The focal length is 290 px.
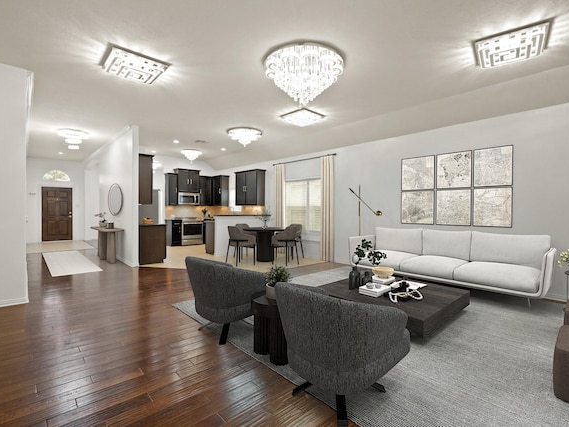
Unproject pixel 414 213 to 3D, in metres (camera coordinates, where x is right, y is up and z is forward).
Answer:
(2.69, 0.00, 5.99)

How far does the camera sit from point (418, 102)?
15.9ft

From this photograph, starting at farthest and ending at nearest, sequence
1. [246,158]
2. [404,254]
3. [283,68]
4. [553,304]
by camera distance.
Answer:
[246,158] > [404,254] > [553,304] > [283,68]

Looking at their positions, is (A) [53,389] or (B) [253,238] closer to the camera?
(A) [53,389]

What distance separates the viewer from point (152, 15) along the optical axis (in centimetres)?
280

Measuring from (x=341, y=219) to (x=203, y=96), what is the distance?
14.1 ft

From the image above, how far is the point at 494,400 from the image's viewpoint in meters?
2.01

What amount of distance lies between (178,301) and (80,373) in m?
1.88

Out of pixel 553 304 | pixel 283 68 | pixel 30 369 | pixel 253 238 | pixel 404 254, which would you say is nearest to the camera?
pixel 30 369

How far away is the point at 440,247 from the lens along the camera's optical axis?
5240 millimetres

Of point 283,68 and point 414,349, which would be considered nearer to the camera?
point 414,349

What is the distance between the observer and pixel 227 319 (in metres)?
2.87

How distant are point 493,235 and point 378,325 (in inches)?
164

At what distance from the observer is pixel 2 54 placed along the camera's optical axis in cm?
363

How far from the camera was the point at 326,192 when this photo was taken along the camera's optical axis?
763 cm

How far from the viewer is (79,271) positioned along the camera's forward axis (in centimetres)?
625

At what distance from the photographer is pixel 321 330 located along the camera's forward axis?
1.73m

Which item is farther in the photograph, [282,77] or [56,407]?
[282,77]

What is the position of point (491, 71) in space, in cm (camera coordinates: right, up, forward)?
(269, 185, 374)

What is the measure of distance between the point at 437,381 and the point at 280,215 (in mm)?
7051

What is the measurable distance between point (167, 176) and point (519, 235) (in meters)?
10.1

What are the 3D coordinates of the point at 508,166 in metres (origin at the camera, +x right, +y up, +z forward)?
(3.72, 0.78, 4.77)

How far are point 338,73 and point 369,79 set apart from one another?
2.79ft
